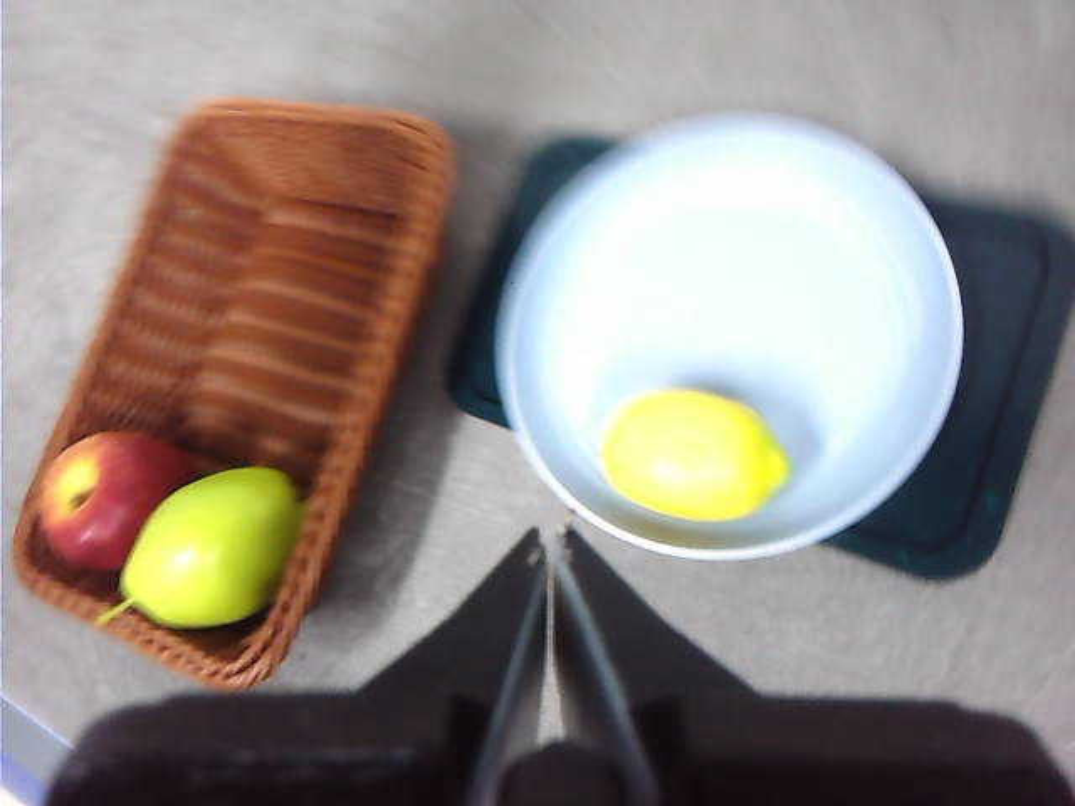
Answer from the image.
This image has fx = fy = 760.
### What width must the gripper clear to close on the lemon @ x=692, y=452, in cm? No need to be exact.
5 centimetres

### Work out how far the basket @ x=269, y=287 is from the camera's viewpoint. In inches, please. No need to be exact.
18 inches

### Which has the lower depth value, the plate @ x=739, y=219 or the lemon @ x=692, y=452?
The lemon

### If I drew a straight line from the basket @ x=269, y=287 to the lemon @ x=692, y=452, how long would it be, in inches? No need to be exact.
11 inches

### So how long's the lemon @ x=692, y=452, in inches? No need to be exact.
3 inches

